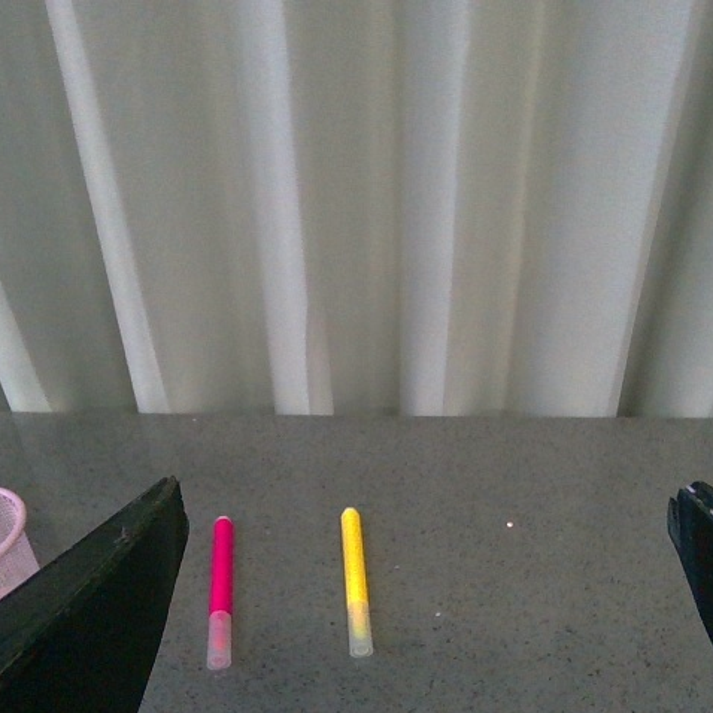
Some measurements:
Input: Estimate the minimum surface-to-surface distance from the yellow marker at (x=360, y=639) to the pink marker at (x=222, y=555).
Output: approx. 3 inches
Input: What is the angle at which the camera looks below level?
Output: approx. 28 deg
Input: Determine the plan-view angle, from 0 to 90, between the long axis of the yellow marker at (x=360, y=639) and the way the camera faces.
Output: approx. 3 deg
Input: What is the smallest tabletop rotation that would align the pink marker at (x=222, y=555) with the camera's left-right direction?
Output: approx. 82 deg
